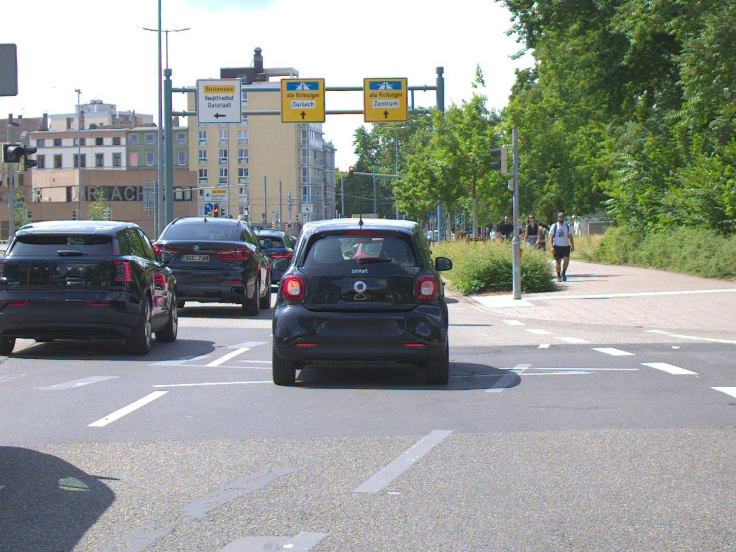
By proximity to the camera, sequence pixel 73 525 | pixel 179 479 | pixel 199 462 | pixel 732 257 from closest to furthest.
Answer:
pixel 73 525, pixel 179 479, pixel 199 462, pixel 732 257

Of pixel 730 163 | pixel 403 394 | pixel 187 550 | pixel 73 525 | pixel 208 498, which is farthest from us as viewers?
pixel 730 163

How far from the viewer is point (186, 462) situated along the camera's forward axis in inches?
441

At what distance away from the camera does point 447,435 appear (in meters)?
12.8

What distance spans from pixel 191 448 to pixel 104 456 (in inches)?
25.9

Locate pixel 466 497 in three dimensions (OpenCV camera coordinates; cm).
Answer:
(54, 121, 998)

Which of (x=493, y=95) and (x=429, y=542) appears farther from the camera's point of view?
(x=493, y=95)

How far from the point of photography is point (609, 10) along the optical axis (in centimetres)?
5847

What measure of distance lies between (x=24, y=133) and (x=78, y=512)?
2850 centimetres

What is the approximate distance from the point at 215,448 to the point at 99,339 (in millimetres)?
8318

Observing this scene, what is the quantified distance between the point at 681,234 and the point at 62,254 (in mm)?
35250

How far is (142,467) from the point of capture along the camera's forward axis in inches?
432

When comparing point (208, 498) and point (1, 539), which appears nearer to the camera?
point (1, 539)

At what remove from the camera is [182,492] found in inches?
397

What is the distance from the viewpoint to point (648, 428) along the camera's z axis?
13471 millimetres

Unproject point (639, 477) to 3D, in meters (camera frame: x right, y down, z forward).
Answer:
(1.62, 1.20, 10.88)

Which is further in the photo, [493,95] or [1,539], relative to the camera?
[493,95]

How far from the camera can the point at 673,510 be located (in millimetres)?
9730

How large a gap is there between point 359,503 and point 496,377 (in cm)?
770

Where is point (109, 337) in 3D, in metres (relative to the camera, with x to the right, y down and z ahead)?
(-2.85, 0.68, 19.93)

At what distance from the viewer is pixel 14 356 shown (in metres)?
19.9

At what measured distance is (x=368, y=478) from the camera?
1061cm

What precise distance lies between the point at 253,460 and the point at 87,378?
611 centimetres
